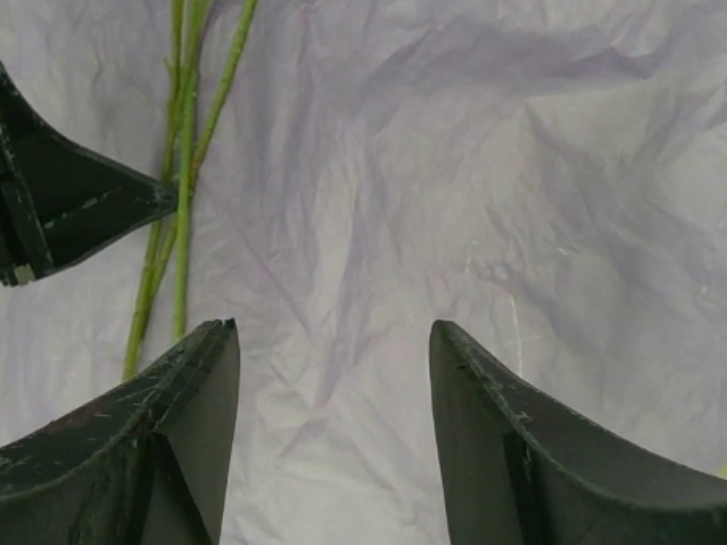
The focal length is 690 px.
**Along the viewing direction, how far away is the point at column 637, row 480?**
About 68 millimetres

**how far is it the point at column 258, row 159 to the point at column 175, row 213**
About 62 millimetres

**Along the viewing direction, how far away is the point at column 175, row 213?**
About 371 millimetres

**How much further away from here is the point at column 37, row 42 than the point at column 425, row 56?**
About 126 millimetres

